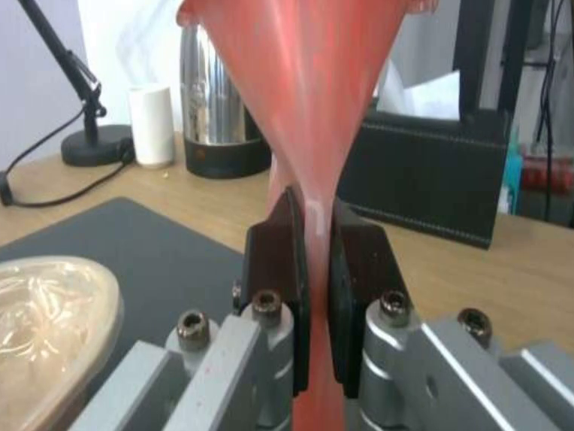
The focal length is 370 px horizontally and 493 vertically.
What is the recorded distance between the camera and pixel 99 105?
671 mm

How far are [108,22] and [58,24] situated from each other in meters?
0.150

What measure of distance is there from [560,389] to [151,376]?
76 mm

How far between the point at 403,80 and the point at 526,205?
1.552 feet

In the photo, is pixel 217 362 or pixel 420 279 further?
pixel 420 279

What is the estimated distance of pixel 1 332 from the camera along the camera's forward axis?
224 millimetres

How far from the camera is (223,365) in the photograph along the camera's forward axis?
6.9 centimetres

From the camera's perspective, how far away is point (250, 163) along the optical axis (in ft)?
1.934

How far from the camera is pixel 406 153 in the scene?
0.419m

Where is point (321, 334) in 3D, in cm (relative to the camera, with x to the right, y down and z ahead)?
(1.1, 2.8, 11.6)

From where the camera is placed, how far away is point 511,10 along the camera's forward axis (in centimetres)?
96.2

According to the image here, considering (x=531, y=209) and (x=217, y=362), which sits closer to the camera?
(x=217, y=362)

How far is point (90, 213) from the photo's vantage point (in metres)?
0.475

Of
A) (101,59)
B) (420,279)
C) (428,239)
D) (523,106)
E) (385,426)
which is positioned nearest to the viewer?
(385,426)

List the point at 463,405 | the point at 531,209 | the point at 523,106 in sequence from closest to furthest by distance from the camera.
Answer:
1. the point at 463,405
2. the point at 531,209
3. the point at 523,106

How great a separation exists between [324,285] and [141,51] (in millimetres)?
894

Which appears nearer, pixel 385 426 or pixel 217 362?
pixel 217 362

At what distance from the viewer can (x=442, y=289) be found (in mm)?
346

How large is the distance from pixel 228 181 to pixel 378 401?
0.506 meters

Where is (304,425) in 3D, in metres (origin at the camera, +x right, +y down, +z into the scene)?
(0.006, 0.054, 0.125)

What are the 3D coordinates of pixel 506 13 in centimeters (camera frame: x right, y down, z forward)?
(57.7, -39.7, 96.8)

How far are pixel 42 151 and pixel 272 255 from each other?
111.5cm

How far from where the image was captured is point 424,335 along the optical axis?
2.97 inches
